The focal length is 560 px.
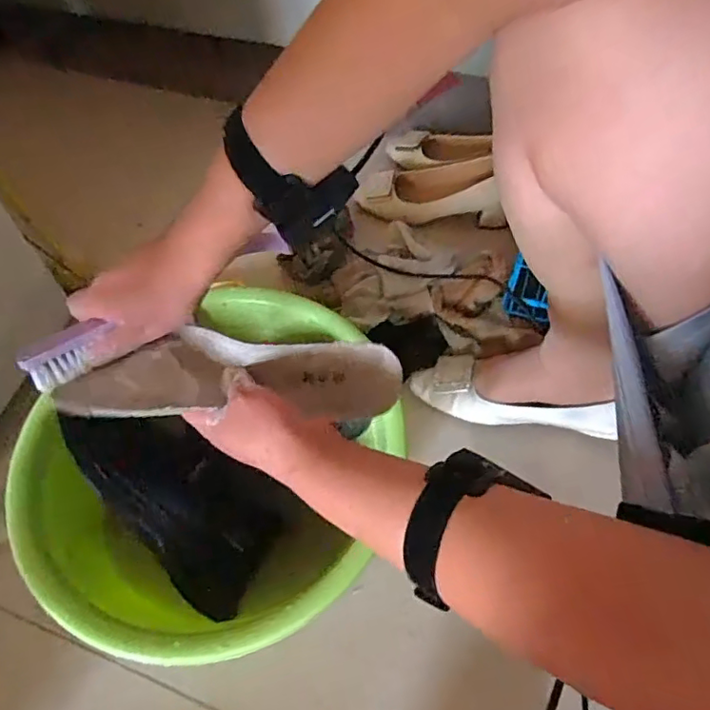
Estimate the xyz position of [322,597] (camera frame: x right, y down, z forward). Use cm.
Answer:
(-2.6, 19.0, 44.0)

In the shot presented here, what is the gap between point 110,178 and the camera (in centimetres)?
147.1

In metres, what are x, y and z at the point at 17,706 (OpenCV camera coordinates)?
(-0.330, 0.344, 0.547)

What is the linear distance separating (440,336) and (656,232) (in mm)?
429

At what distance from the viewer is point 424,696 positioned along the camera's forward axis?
525 mm

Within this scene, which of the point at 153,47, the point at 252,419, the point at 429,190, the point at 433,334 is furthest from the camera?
the point at 153,47

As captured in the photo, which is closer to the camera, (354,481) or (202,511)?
(354,481)

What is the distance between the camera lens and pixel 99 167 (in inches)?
57.14

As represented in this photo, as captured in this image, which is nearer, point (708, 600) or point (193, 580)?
point (708, 600)

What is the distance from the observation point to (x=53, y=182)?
144.0cm

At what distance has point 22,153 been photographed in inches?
54.49

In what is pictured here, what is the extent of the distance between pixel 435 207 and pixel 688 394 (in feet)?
1.827

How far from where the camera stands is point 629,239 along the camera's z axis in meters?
0.318

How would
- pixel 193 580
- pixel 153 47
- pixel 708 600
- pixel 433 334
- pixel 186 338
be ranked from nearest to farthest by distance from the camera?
pixel 708 600 → pixel 186 338 → pixel 193 580 → pixel 433 334 → pixel 153 47

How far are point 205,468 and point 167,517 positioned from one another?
5.9 centimetres

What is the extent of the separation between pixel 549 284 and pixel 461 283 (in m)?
0.302

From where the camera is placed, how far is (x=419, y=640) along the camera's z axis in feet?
1.817

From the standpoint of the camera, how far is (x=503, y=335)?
0.690 metres

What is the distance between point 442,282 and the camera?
2.474 ft

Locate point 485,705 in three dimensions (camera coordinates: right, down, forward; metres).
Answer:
(0.119, 0.320, 0.510)

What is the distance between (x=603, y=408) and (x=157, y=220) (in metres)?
1.332

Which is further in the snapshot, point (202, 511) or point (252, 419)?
point (202, 511)

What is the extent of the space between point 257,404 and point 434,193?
58.7 centimetres
